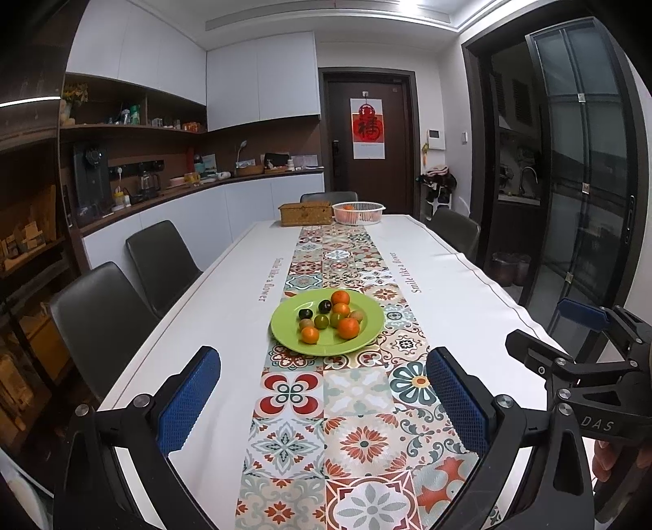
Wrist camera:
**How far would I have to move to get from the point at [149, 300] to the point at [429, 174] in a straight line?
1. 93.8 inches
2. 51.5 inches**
1.

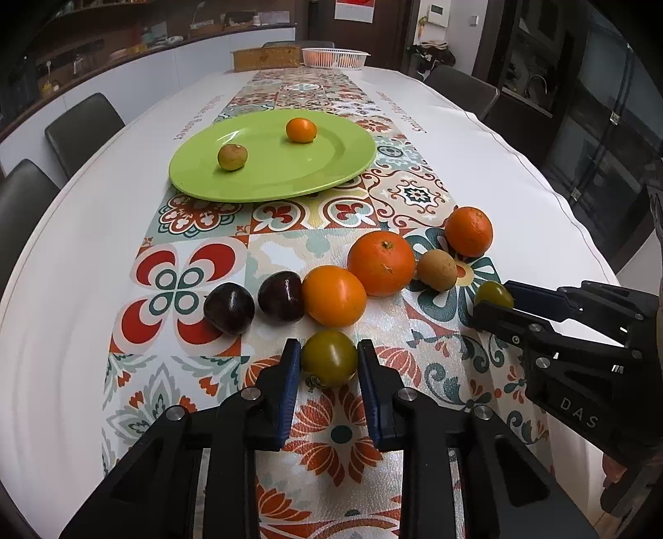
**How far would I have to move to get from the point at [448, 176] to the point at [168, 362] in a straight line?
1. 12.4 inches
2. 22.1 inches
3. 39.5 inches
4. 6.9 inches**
1.

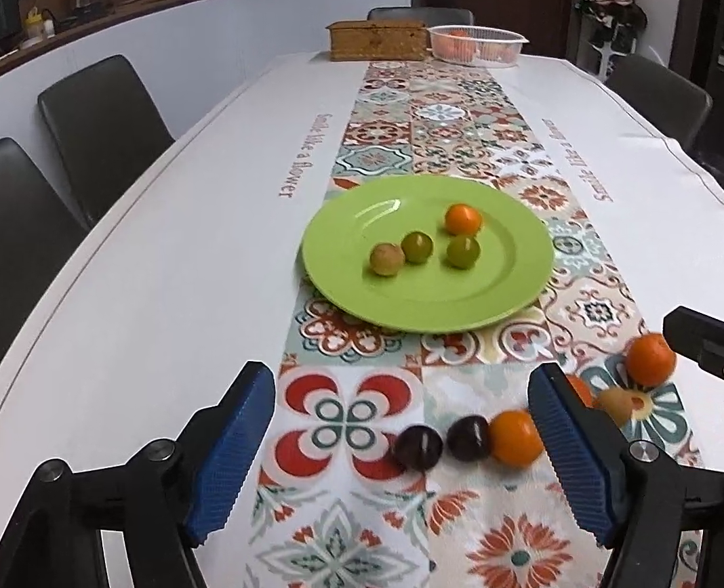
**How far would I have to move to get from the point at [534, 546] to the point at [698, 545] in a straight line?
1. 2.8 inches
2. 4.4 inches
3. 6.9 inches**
2.

